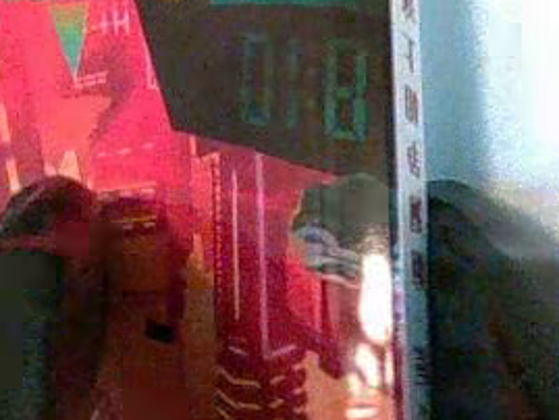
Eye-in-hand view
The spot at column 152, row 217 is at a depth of 10.2 centimeters.
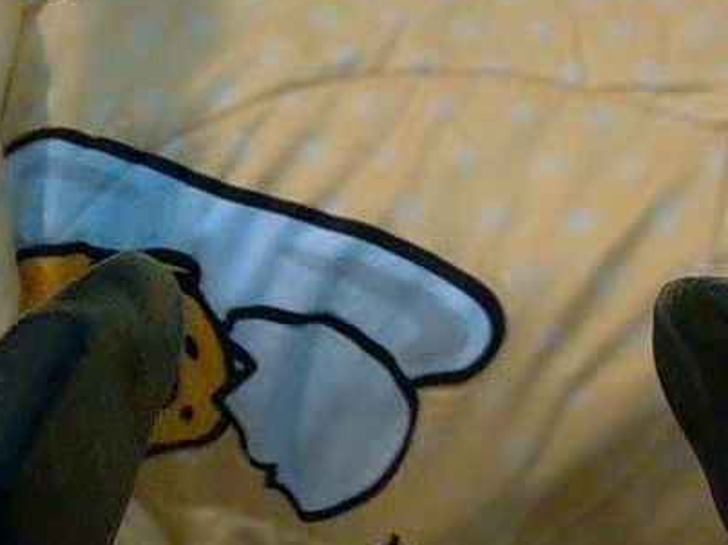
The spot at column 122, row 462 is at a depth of 8.4 centimeters.
